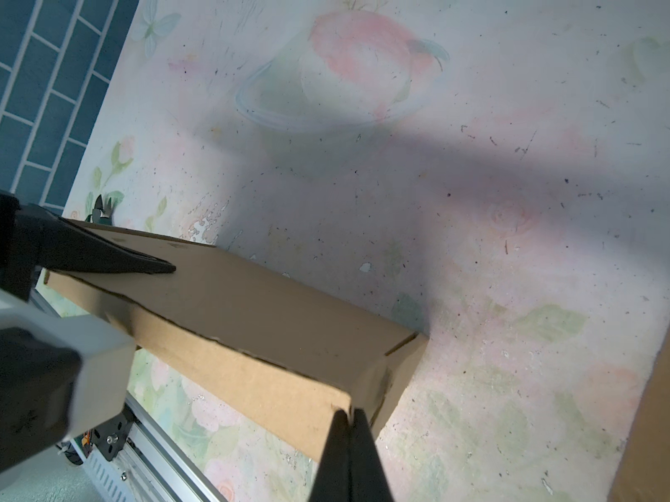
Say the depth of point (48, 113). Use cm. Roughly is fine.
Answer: 53 centimeters
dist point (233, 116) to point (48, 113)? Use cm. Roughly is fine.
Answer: 39 centimeters
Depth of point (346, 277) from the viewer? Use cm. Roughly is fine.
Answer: 31 centimeters
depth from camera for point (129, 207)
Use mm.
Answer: 471 millimeters
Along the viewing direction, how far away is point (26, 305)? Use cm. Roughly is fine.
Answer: 11 centimeters
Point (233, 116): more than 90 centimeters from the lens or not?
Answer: no
